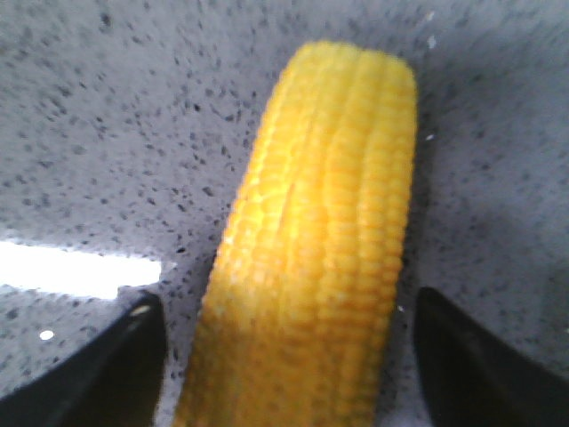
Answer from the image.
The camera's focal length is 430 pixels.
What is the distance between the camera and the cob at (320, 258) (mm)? 98 mm.
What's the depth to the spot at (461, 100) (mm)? 148 mm.
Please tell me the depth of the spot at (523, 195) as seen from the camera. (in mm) 150 mm.
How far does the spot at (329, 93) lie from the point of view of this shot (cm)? 10.6 cm.
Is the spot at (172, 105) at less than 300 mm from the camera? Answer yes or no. Yes.
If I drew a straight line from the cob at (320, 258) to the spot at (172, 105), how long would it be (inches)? 3.0 in.
